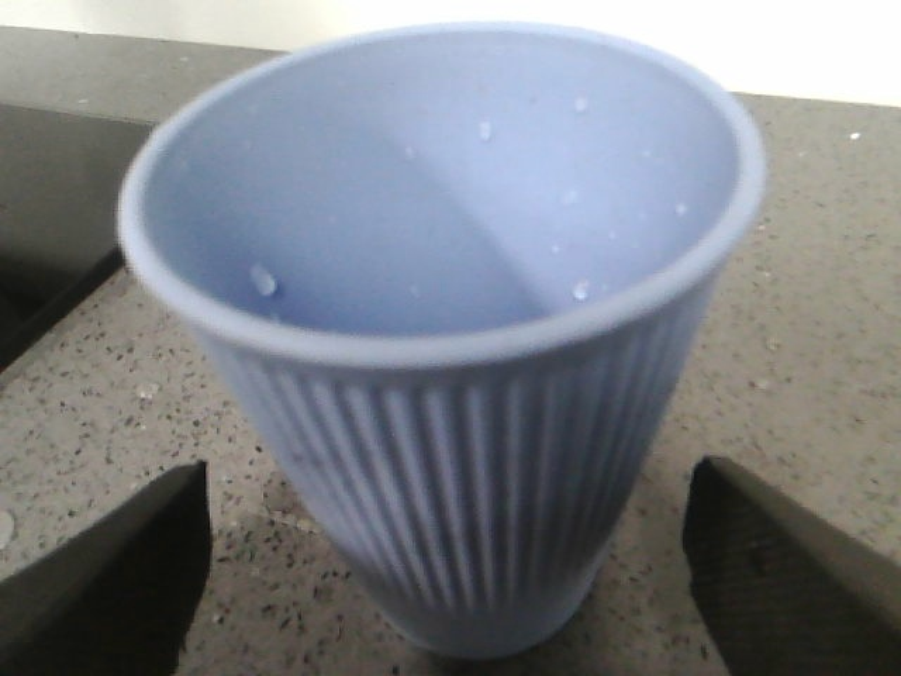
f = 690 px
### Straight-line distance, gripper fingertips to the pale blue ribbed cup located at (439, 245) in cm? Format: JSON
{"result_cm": 5.1}

